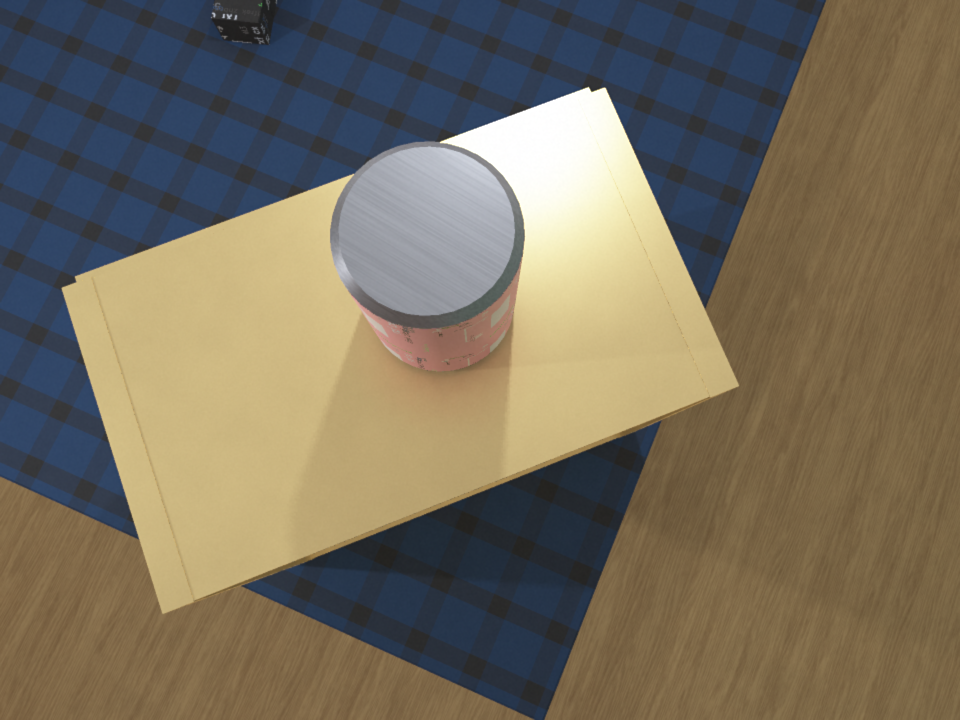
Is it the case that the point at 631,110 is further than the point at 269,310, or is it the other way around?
the point at 631,110

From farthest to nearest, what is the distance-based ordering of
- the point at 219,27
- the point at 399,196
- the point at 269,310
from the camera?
the point at 219,27 → the point at 269,310 → the point at 399,196

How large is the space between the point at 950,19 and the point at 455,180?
70.49 inches

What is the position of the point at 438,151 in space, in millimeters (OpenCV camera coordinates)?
(-16, -79, 303)

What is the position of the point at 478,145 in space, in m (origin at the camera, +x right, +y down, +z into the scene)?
(-0.001, -0.113, 0.421)

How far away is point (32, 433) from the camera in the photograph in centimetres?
67.4

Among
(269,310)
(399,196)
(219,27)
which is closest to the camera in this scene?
(399,196)

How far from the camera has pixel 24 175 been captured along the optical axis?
0.713 metres

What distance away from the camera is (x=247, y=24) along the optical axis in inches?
27.69

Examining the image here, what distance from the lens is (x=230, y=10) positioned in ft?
2.298

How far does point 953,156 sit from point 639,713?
124.8cm

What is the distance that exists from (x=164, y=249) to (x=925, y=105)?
167.8 centimetres

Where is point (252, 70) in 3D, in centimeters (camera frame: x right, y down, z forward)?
(-20.8, -26.5, 73.0)

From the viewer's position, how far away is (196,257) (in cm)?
41.1

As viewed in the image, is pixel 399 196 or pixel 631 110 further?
pixel 631 110

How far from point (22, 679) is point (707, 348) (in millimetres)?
1518

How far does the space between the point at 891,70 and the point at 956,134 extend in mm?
184

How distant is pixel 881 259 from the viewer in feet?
5.141

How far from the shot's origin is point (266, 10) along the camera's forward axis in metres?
0.715

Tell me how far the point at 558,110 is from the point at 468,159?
0.141 metres

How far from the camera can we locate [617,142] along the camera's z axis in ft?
1.379

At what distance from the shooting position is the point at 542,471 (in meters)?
0.667

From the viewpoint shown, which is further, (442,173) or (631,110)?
(631,110)
